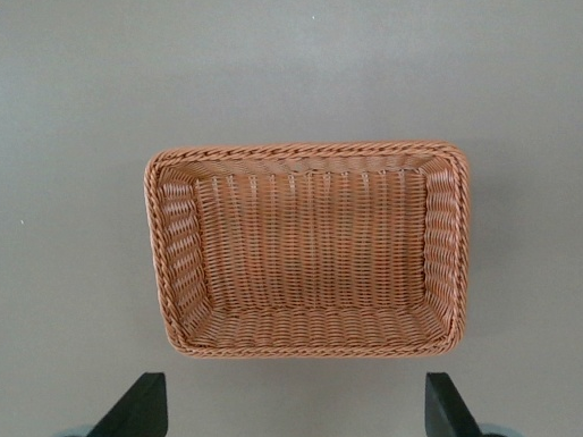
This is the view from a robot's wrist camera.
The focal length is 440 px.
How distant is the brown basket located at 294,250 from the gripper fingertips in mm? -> approx 371 mm
